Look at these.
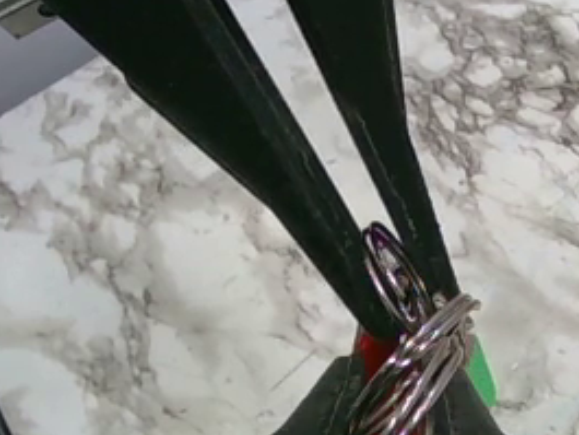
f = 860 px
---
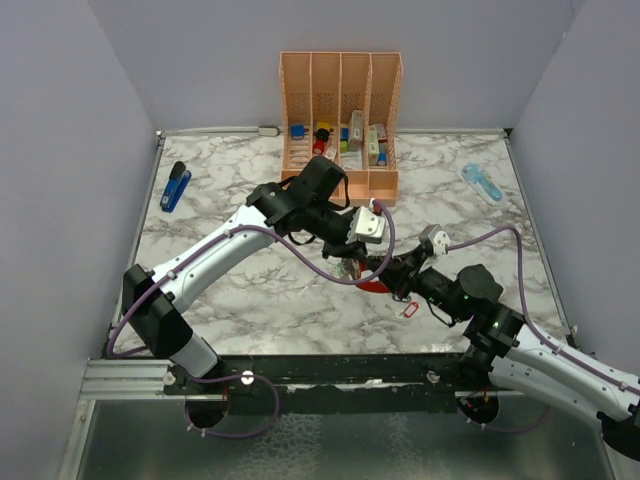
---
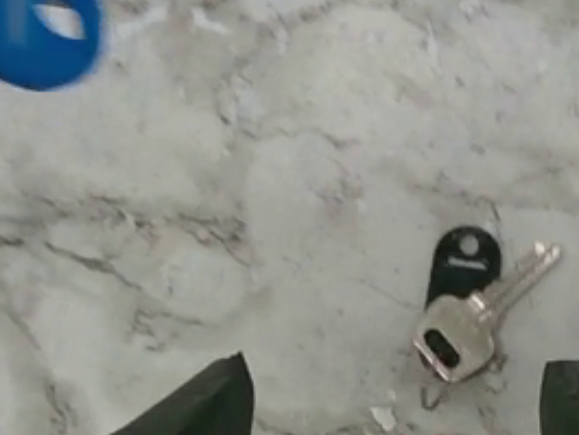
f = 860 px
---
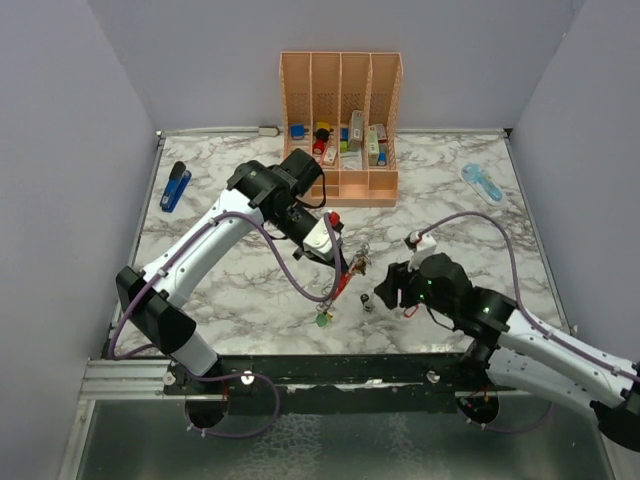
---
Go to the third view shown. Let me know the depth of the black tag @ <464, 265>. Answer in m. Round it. 0.26 m
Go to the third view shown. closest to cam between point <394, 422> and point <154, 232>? Point <394, 422>
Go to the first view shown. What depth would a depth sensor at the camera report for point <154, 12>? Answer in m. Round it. 0.12 m
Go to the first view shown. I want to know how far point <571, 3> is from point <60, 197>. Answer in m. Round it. 0.38 m
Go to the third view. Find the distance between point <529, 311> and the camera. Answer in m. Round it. 0.25 m
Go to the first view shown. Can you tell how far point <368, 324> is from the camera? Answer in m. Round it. 0.15 m
